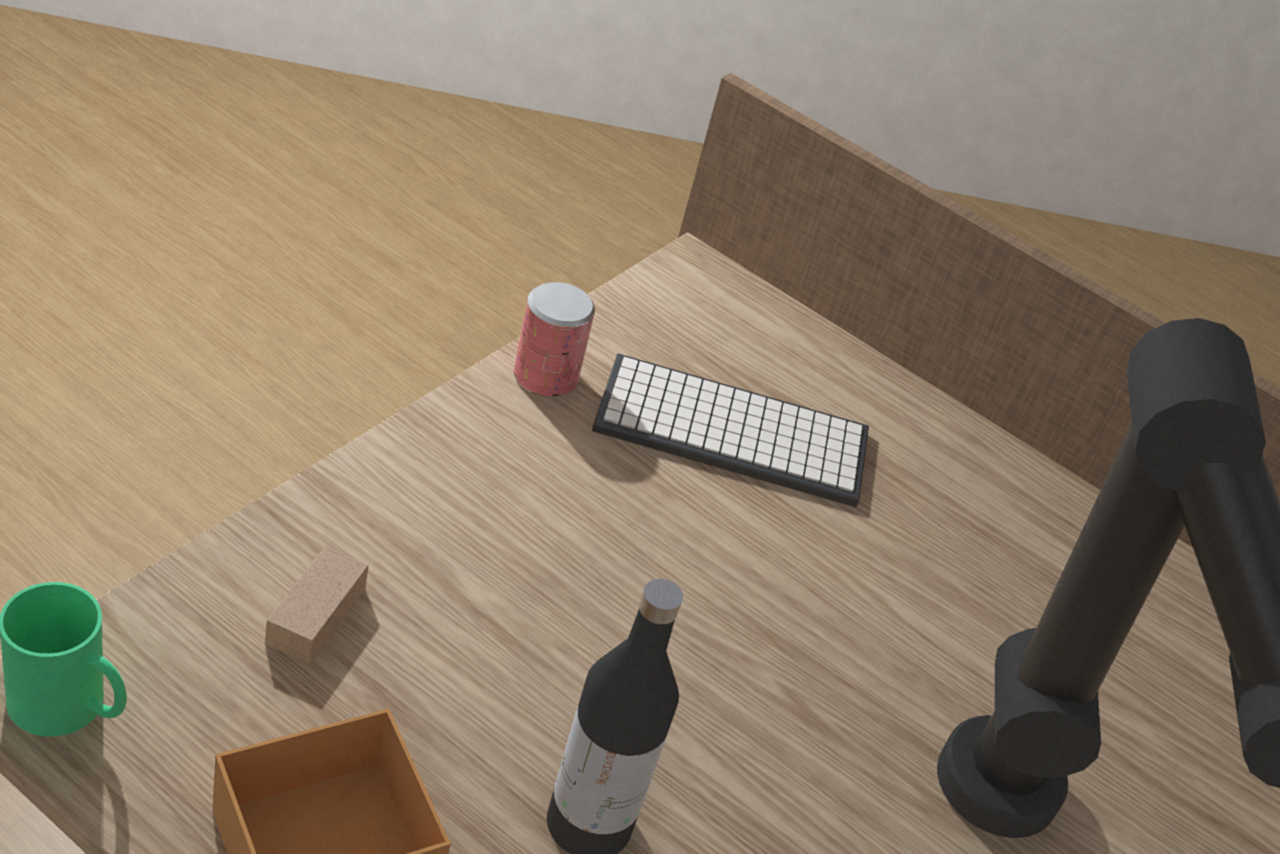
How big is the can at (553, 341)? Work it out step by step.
True span: about 12.5 cm
Edge pixels: (542, 395), (565, 284)
Span in the image = sqrt((565 - 542)^2 + (395 - 284)^2) = 113 px
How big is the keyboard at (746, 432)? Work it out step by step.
True span: about 29.8 cm
Edge pixels: (604, 392), (863, 466)
Span in the image = sqrt((863 - 604)^2 + (466 - 392)^2) = 269 px
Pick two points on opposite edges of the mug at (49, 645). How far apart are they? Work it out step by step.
True span: about 12.7 cm
Edge pixels: (31, 586), (75, 730)
Span in the image = sqrt((75 - 31)^2 + (730 - 586)^2) = 151 px
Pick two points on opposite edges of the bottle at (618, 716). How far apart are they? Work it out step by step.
True span: about 7.4 cm
Edge pixels: (578, 704), (668, 731)
Span in the image = sqrt((668 - 578)^2 + (731 - 704)^2) = 94 px
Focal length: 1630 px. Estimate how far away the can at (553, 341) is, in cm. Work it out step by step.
Depth = focal length * true span / span in the image = 1630 * 12.5 / 113 = 180.3 cm
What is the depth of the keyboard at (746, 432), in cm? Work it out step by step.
Depth = focal length * true span / span in the image = 1630 * 29.8 / 269 = 180.6 cm
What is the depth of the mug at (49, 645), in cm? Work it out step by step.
Depth = focal length * true span / span in the image = 1630 * 12.7 / 151 = 137.1 cm
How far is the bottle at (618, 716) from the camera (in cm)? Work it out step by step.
Depth = focal length * true span / span in the image = 1630 * 7.4 / 94 = 128.3 cm
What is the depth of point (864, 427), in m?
1.860
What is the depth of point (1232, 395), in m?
1.159
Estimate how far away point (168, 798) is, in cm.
134.6
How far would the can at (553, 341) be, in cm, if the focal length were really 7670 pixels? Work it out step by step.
Depth = focal length * true span / span in the image = 7670 * 12.5 / 113 = 848.5 cm
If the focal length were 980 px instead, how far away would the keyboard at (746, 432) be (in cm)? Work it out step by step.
Depth = focal length * true span / span in the image = 980 * 29.8 / 269 = 108.6 cm
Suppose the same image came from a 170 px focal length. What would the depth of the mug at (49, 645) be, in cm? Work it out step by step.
Depth = focal length * true span / span in the image = 170 * 12.7 / 151 = 14.3 cm
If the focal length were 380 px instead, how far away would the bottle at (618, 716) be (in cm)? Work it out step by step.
Depth = focal length * true span / span in the image = 380 * 7.4 / 94 = 29.9 cm
